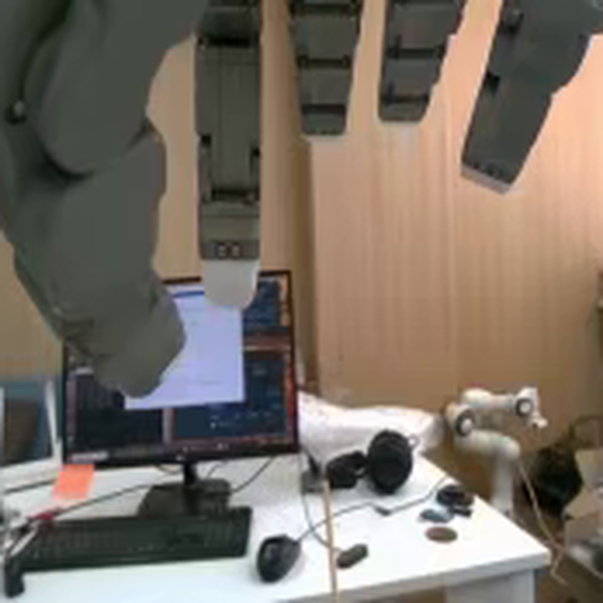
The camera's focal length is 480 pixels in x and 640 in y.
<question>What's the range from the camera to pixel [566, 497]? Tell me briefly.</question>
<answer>Pixel [566, 497] sits 108.0 in from the camera.</answer>
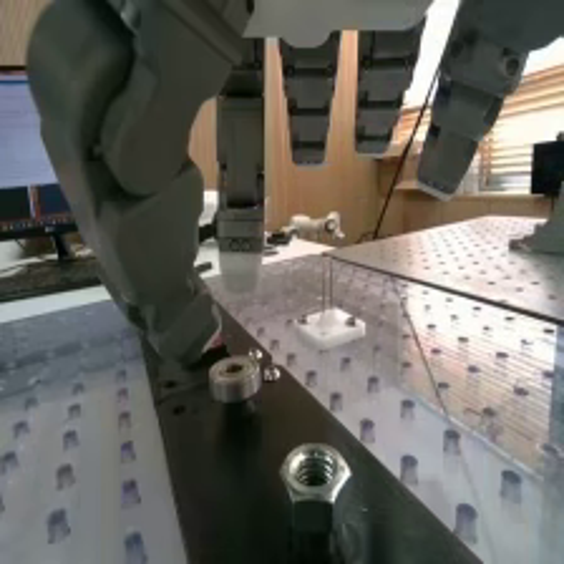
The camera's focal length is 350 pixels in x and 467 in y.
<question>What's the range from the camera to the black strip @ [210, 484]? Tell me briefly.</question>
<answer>The black strip @ [210, 484] sits 4.8 in from the camera.</answer>
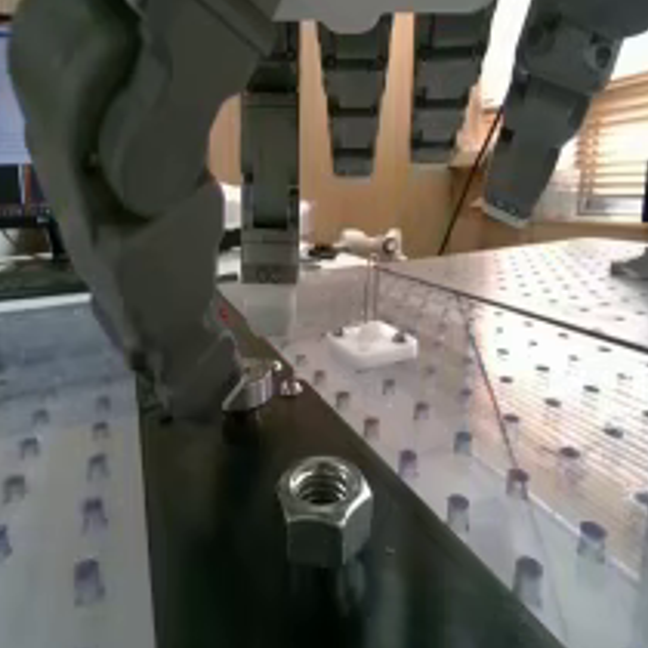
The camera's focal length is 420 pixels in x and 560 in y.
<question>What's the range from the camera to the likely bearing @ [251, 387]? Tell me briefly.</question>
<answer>The likely bearing @ [251, 387] sits 5.5 in from the camera.</answer>
